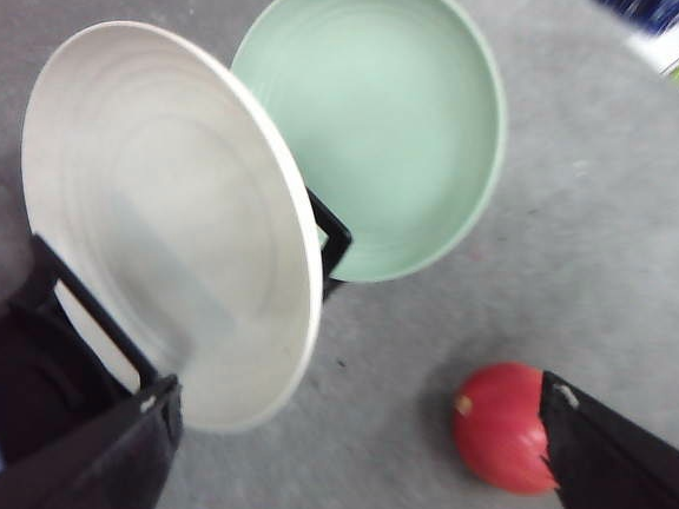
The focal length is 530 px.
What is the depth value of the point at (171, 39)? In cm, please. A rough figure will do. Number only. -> 23
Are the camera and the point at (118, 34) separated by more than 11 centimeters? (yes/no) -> Yes
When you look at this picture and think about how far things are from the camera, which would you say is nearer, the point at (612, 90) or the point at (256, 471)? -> point at (256, 471)
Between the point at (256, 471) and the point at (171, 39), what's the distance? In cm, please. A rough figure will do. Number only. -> 25
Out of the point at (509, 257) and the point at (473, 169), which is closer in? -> point at (473, 169)
